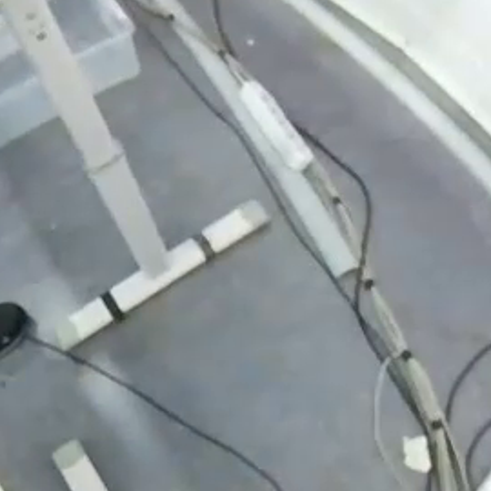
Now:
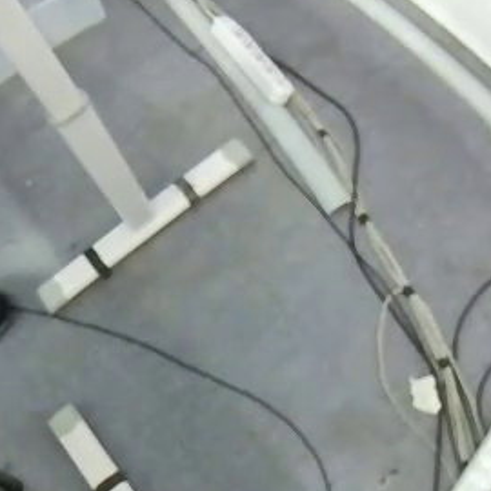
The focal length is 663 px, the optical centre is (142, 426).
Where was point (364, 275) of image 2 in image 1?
[366, 338]
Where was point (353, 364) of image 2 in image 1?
[349, 421]
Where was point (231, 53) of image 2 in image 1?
[256, 117]
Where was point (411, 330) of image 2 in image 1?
[408, 392]
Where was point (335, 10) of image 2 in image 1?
[357, 81]
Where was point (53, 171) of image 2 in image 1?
[77, 216]
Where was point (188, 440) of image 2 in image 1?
[186, 483]
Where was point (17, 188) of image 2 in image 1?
[41, 229]
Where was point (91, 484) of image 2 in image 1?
out of view
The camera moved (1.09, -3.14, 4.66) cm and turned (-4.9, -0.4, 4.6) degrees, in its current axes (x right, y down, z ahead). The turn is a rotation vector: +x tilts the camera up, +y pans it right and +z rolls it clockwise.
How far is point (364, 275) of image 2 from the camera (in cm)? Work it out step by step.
In image 1: (366, 338)
Lens distortion: too large to triangulate
Depth by eye: about 114.8 cm
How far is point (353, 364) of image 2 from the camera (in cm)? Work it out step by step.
In image 1: (349, 421)
Lens distortion: too large to triangulate
Depth by eye: about 113.6 cm
